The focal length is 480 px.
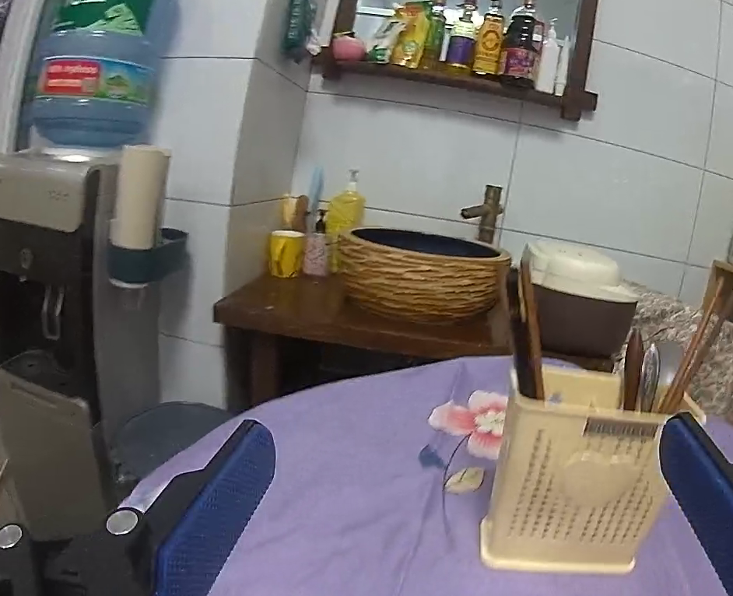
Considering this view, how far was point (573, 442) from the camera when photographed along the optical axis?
0.287m

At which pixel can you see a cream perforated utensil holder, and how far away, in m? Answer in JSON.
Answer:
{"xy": [573, 482], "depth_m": 0.294}

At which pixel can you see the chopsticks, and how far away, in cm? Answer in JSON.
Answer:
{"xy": [527, 339], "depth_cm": 33.9}

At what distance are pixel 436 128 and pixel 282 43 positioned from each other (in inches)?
19.02

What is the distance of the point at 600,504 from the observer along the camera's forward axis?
11.62 inches

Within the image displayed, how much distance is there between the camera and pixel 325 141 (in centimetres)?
127.1

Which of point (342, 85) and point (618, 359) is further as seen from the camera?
point (342, 85)

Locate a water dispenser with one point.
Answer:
(54, 260)

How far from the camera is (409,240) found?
1217 millimetres

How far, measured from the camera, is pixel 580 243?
1.241 m

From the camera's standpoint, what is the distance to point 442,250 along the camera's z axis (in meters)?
1.212

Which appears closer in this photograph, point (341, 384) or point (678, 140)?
point (341, 384)

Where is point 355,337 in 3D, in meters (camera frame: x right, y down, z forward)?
(-0.022, 0.072, 0.886)

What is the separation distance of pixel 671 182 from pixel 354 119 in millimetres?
935

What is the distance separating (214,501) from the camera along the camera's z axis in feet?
0.287

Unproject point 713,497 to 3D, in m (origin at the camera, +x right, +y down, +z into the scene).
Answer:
(0.066, 0.041, 0.069)

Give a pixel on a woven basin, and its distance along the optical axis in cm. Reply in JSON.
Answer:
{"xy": [426, 276], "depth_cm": 87.9}

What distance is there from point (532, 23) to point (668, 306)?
781 millimetres

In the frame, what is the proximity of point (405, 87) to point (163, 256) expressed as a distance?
78.5 cm

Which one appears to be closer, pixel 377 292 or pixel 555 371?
pixel 555 371

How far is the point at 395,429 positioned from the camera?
20.80 inches
